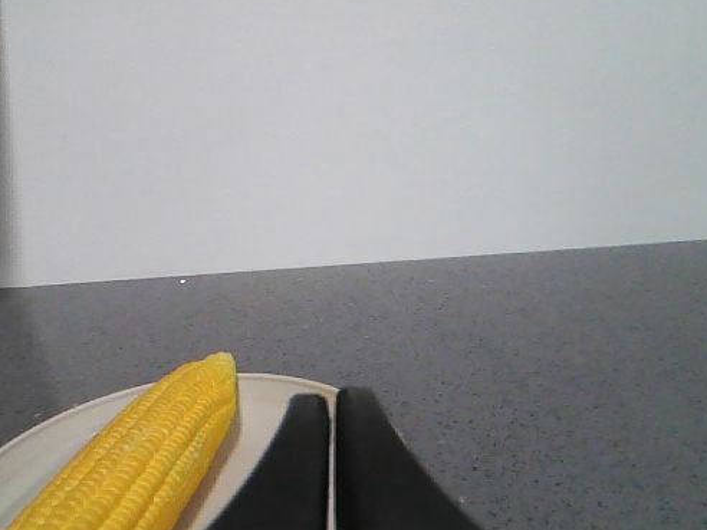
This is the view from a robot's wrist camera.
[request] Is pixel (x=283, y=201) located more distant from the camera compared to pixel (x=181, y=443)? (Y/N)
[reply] Y
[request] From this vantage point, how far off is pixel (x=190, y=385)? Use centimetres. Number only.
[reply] 33
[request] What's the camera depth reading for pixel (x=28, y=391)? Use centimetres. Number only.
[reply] 45
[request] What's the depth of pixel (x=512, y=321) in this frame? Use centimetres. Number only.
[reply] 52
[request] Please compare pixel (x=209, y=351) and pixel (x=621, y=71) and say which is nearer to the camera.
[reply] pixel (x=209, y=351)
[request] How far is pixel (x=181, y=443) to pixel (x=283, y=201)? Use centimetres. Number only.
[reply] 39
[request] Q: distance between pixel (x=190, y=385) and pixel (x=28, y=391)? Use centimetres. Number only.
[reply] 18
